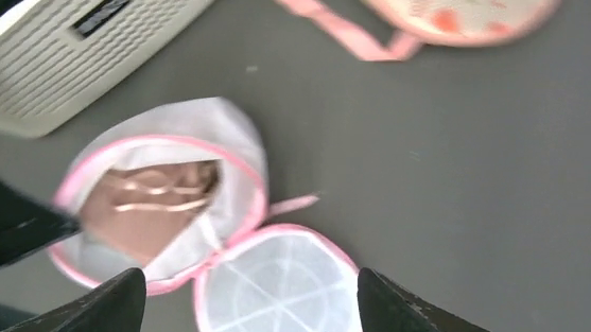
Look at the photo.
**Dragging the pale pink bra at (441, 3) to the right in the image: toward the centre or away from the centre?**
away from the centre

**Swinging the camera left or right would put the pale pink bra at (441, 3) closer to the centre of view. Which is it?**
right

